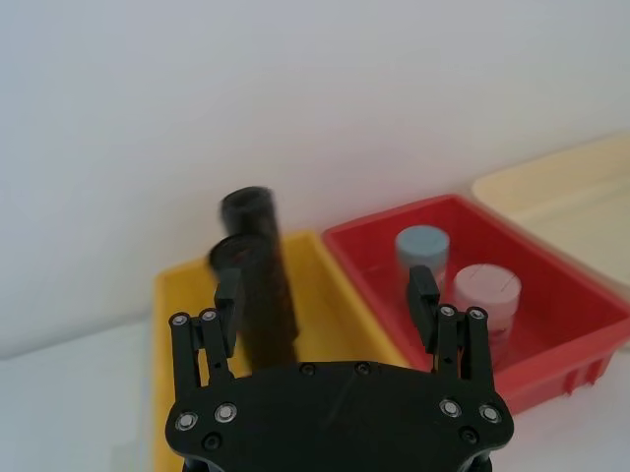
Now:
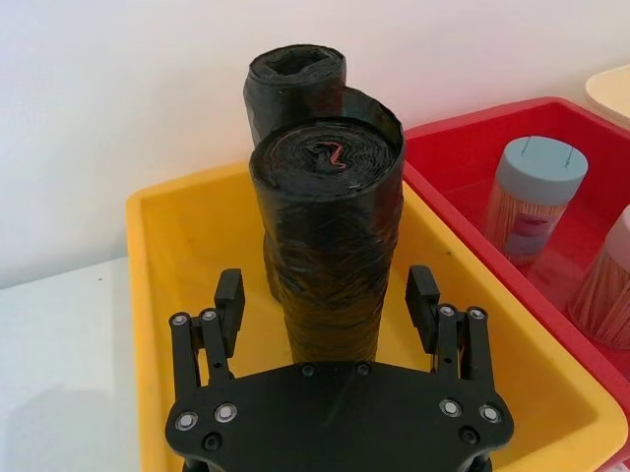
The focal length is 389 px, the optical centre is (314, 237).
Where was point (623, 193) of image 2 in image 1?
[498, 260]
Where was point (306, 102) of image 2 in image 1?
[249, 221]
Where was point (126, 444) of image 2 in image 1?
[146, 436]
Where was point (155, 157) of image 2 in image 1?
[173, 249]
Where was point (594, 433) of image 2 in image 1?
hidden
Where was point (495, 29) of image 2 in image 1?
[400, 155]
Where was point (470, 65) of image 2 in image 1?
[387, 177]
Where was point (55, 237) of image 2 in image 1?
[106, 304]
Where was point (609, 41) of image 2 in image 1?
[492, 154]
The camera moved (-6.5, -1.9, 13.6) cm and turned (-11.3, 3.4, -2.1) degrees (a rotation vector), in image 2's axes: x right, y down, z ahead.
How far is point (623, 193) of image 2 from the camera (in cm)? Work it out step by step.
Match in image 1: (498, 260)
Lens distortion: small
Corrected for the turn = (498, 260) rotated by (11.3, -3.4, 2.1) degrees = (472, 190)
Shift in x = 472 - 623 = -151 px
Pixels from centre = 472 - 314 = 158 px
Depth = (focal length × move right - pixels from centre × move ahead) / shift = (389 × (-6.5) - 158 × 13.6) / (-151) = (-2528.5 - 2148.8) / (-151) = -4677.3 / (-151) = 31.0 cm
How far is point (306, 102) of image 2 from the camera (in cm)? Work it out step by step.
Match in image 1: (249, 221)
Lens distortion: small
Corrected for the turn = (249, 221) rotated by (11.3, -3.4, 2.1) degrees = (225, 139)
Shift in x = 225 - 306 = -81 px
Pixels from centre = 225 - 314 = -89 px
Depth = (focal length × move right - pixels from centre × move ahead) / shift = (389 × (-6.5) - (-89) × 13.6) / (-81) = (-2528.5 - (-1210.4)) / (-81) = -1318.1 / (-81) = 16.3 cm
